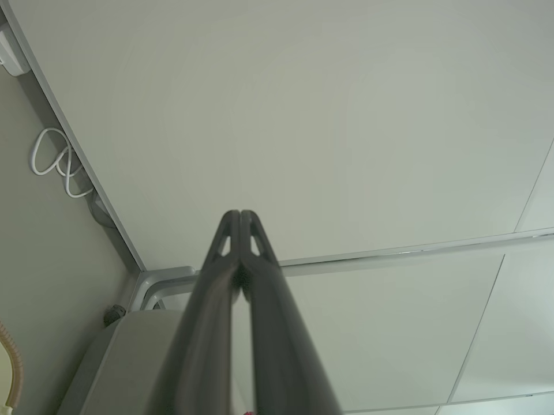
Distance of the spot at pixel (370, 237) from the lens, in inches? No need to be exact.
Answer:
35 in
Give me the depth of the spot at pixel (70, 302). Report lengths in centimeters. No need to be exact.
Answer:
66 cm
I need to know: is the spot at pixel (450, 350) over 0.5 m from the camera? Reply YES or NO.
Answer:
YES
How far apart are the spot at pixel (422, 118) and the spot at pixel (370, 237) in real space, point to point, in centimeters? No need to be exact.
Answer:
37 cm
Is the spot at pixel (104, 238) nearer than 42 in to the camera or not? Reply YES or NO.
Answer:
YES
